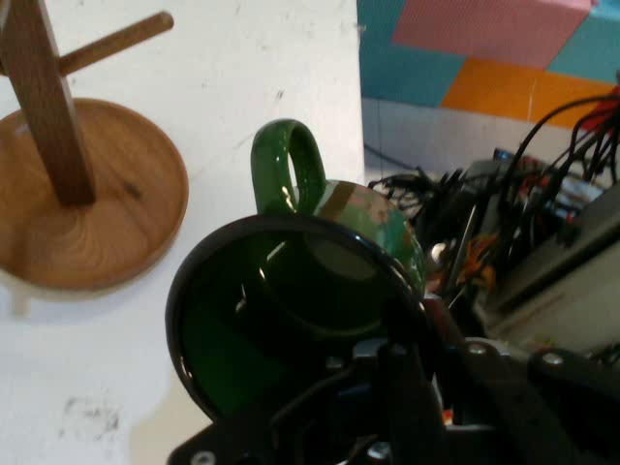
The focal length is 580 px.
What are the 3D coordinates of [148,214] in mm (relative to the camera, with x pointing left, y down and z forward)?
(113, -12, 409)

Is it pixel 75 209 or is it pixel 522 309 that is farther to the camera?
pixel 522 309

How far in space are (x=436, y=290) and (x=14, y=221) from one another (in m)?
0.55

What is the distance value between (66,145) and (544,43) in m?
0.96

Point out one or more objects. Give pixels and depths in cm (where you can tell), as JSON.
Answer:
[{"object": "green mug", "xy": [290, 319]}, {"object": "mug tree", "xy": [58, 164], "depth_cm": 36.3}]

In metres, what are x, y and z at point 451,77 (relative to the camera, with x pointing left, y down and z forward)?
(-0.282, -0.309, 1.178)

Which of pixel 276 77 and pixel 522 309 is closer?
pixel 276 77

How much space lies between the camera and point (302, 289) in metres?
0.23

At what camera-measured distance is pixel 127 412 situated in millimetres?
360

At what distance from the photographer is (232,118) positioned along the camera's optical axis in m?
0.46

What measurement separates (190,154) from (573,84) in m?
0.98

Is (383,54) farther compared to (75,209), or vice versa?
(383,54)

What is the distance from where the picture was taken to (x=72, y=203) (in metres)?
0.40

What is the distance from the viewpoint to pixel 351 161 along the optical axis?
1.523 feet

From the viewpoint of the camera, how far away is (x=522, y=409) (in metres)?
0.11

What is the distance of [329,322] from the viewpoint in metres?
0.23

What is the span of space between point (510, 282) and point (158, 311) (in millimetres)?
470

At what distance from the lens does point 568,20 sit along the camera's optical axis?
1.01 meters
